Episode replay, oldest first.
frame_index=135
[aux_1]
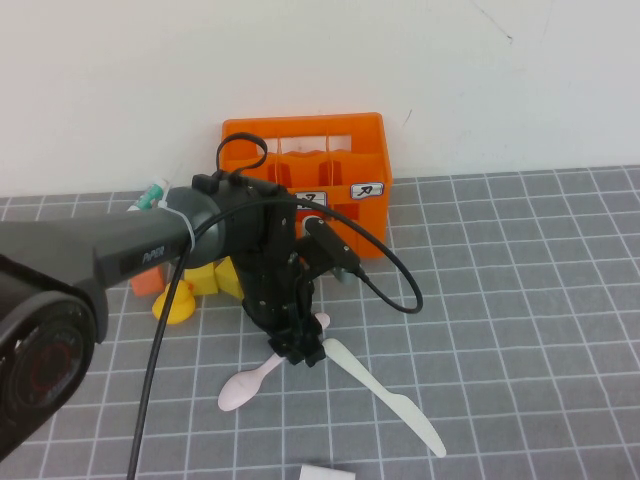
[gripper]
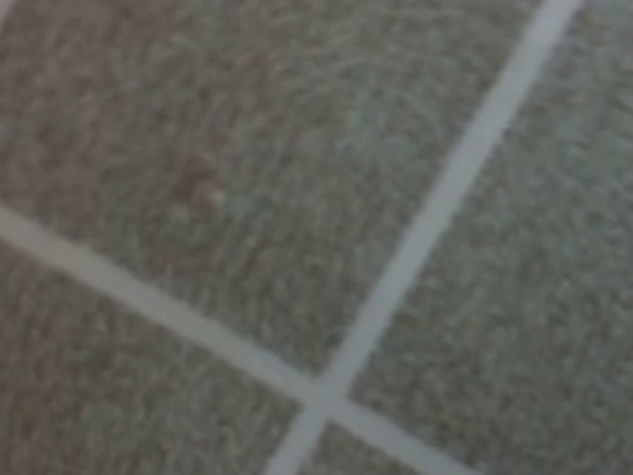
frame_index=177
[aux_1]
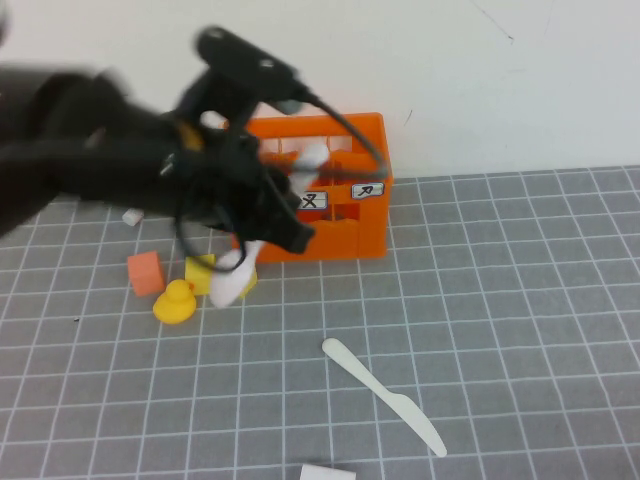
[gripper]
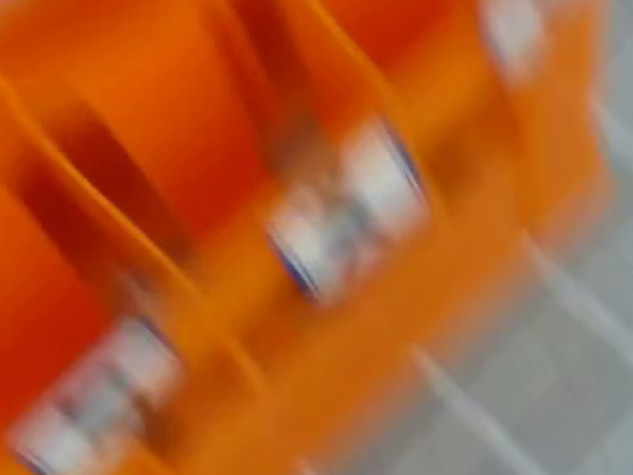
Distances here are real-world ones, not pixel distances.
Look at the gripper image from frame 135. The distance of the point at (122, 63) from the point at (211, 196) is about 1.4 cm.
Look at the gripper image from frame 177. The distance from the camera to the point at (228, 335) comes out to 32.7 cm.
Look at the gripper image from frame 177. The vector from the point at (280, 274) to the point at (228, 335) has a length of 2.0 cm.
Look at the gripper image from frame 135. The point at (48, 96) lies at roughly 12.1 cm from the camera.
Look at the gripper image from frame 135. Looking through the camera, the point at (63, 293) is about 12.5 cm away.
